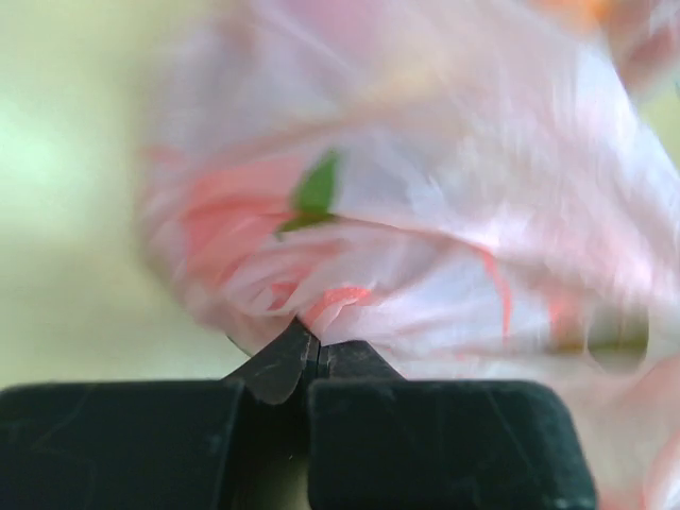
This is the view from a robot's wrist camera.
So how far away from us is the surface at (333,88) in this picture in centimetres?
23 cm
Is the surface at (16,272) nearer than 30 cm to the camera or not? Reply YES or NO.
YES
For this image, determine the depth of the surface at (39,267). Give it in centimetres.
19 cm
I'd like the distance from the camera to the surface at (225,197). Give it in centimetres.
21 cm
is the surface at (97,228) closer than 50 cm to the camera
Reply YES or NO.
YES
Along the viewing direction, how far away is the surface at (112,262) in centimetres?
21 cm
